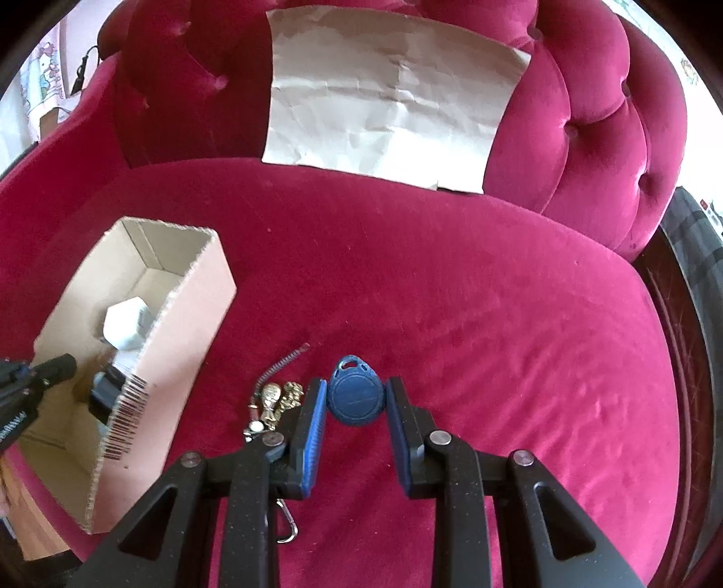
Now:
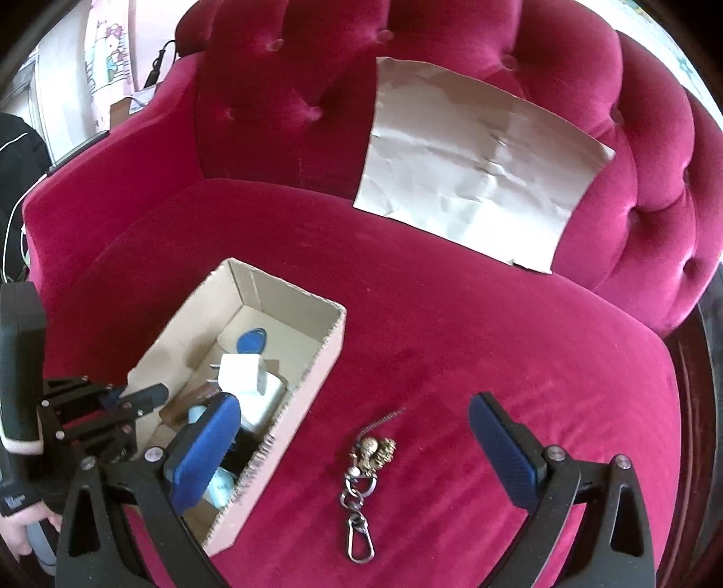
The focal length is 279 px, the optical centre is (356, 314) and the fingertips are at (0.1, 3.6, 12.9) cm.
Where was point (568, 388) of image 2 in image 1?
[521, 306]
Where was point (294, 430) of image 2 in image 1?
[189, 384]
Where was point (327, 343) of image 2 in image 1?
[195, 268]
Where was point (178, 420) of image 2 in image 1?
[89, 391]
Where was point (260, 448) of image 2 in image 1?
[123, 390]
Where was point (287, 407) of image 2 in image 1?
[149, 340]
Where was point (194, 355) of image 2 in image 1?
[99, 323]
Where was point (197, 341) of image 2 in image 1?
[101, 307]
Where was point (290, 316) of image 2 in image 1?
[177, 262]
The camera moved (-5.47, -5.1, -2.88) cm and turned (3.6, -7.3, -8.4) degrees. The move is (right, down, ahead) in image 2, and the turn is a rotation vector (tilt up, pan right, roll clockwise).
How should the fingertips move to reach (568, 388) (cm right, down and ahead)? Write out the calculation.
In image 1: (521, 306)
Lens distortion: too large to triangulate
Depth by eye ≈ 23.8 cm
Right of the camera ≈ 23.7 cm
Down from the camera ≈ 8.3 cm
Offset = (right, down, depth) − fingertips = (23.7, 8.3, 23.8) − (0.1, 3.6, 12.9) = (23.6, 4.7, 10.9) cm
Would closing now pinch that exact spot? no
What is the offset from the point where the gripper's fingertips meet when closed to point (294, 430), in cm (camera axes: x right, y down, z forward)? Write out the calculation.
In image 1: (189, 384)
Lens distortion: too large to triangulate
Depth by eye ≈ 21.0 cm
Right of the camera ≈ -5.1 cm
Down from the camera ≈ 9.5 cm
Offset = (right, down, depth) − fingertips = (-5.1, 9.5, 21.0) − (0.1, 3.6, 12.9) = (-5.2, 5.9, 8.1) cm
Would closing now pinch that exact spot? no
